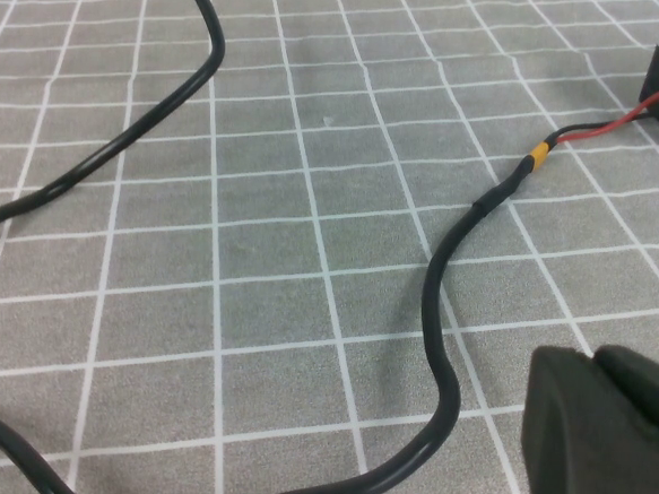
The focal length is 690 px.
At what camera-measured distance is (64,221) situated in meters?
0.338

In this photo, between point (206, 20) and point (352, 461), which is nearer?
point (352, 461)

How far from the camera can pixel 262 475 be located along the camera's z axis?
236 millimetres

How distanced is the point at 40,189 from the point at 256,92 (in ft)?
0.453

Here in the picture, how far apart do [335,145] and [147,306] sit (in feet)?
0.459

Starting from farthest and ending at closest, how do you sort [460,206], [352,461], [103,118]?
[103,118] > [460,206] > [352,461]

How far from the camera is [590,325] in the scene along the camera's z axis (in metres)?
0.275

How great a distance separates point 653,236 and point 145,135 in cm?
26.4

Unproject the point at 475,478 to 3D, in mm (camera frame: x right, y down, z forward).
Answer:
(49, 78, 232)

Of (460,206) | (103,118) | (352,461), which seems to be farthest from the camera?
(103,118)

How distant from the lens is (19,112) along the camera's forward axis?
0.410 m

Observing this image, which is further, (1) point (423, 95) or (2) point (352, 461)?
(1) point (423, 95)

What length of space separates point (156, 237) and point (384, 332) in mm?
122

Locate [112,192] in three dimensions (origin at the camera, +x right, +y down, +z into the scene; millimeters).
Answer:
(-111, -28, 353)

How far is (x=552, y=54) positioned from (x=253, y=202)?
226 millimetres

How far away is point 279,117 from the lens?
39.8 centimetres

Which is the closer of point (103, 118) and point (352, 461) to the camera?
point (352, 461)

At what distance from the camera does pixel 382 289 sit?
29.5 centimetres

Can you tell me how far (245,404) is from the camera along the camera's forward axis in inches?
10.12

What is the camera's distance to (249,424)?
25.1 centimetres

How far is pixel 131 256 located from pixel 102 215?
36 mm

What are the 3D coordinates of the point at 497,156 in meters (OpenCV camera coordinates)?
(0.088, -0.047, 0.361)

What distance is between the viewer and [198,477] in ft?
0.778
